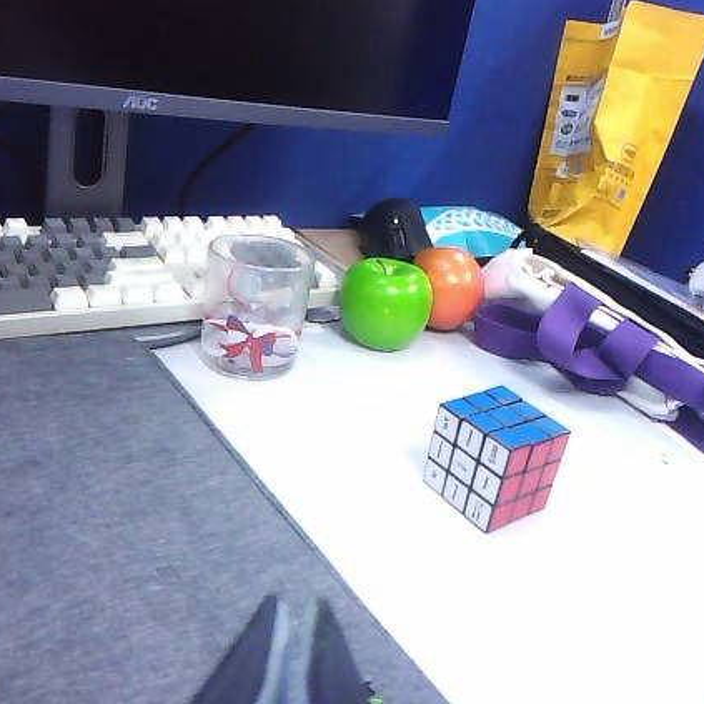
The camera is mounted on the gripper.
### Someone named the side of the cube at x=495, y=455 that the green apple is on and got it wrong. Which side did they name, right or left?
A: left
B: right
B

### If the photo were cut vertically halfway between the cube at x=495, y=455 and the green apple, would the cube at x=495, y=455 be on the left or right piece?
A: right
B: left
A

